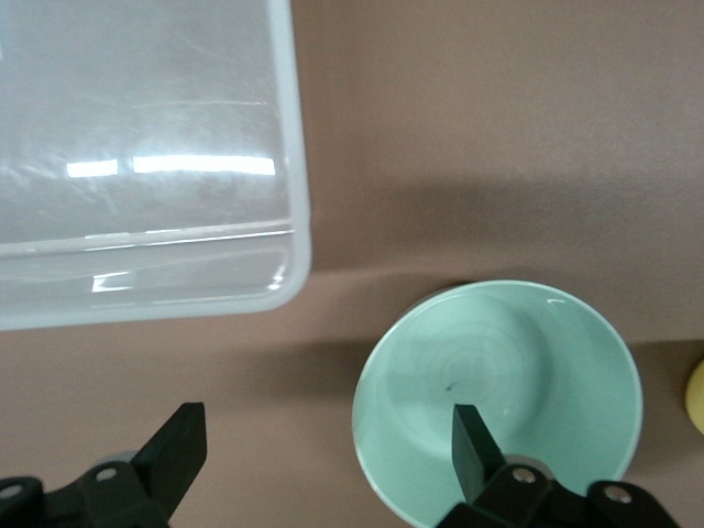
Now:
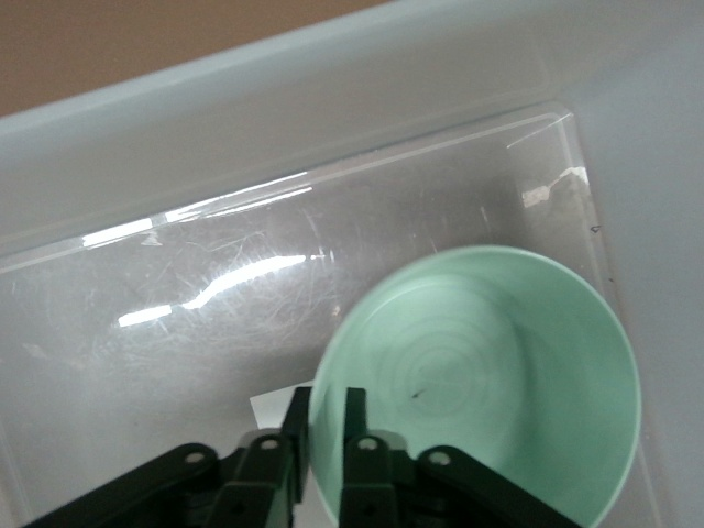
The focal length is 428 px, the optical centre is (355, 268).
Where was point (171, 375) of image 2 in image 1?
out of view
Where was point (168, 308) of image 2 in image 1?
out of view
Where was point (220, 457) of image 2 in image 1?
on the gripper
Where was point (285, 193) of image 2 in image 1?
out of view
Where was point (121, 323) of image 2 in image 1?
out of view
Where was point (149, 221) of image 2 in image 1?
out of view
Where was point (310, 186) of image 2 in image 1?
out of view
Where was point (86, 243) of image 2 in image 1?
out of view
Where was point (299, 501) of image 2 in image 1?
on the gripper
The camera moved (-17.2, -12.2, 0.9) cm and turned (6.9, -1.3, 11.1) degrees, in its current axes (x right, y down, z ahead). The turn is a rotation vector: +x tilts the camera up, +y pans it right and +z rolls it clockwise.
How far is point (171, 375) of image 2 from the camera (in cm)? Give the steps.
Match in image 1: out of view, so can't triangulate
Depth by eye ~ 19.5 cm
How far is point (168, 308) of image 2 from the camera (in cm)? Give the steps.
Match in image 1: out of view, so can't triangulate
Depth by eye ~ 19.3 cm
